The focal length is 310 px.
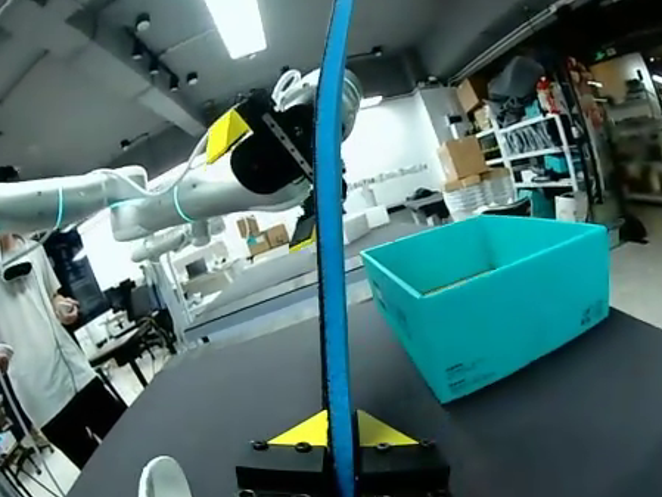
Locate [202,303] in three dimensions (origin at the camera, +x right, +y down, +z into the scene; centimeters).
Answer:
(-118.4, 46.8, 264.9)

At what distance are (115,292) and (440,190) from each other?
569.3cm

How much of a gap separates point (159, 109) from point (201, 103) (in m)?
1.220

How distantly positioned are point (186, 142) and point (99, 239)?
236.0 cm

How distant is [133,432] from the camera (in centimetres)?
44.7

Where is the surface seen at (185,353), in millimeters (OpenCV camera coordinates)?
(-468, 314, 863)

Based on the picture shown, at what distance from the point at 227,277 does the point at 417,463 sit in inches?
173.35

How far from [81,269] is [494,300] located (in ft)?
9.868

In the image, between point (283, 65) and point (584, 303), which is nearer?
point (584, 303)

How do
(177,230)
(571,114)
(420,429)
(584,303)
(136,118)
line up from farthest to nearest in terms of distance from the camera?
(136,118) > (571,114) > (177,230) > (584,303) > (420,429)

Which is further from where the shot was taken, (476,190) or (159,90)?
(159,90)

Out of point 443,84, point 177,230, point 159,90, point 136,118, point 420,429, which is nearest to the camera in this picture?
point 420,429

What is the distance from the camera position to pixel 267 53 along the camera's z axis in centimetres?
361.5

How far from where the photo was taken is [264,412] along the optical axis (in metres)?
0.418

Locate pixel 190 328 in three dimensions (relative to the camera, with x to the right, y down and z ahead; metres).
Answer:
(-0.608, 0.323, 1.206)

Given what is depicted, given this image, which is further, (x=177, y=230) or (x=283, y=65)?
(x=283, y=65)

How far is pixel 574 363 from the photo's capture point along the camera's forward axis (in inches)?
10.65

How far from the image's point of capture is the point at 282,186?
32.4 cm

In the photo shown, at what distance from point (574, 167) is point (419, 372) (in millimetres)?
3130

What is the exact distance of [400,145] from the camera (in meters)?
4.666

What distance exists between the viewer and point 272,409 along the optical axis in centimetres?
42.1

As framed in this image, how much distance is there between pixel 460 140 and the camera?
244.3 cm

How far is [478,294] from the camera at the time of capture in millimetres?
289
